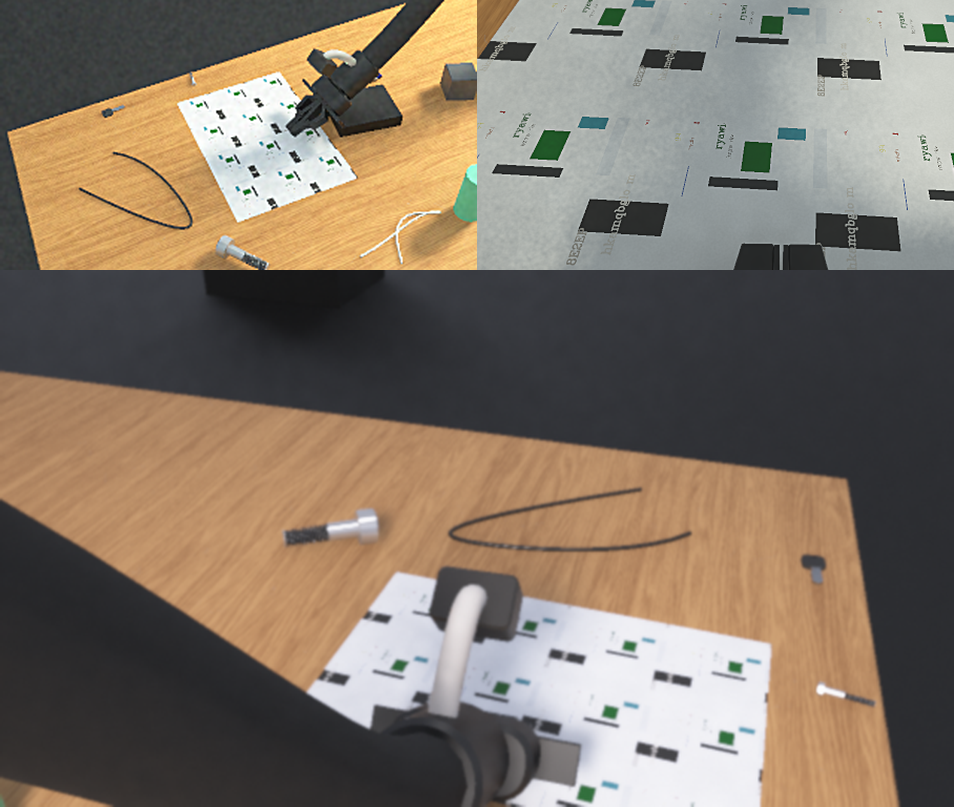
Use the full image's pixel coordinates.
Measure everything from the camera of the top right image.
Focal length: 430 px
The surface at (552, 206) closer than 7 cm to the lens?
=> No.
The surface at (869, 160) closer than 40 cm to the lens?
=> Yes.
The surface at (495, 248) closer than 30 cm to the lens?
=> Yes.
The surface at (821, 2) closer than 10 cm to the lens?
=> No.
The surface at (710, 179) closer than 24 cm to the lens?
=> Yes.
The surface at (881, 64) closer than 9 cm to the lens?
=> No.
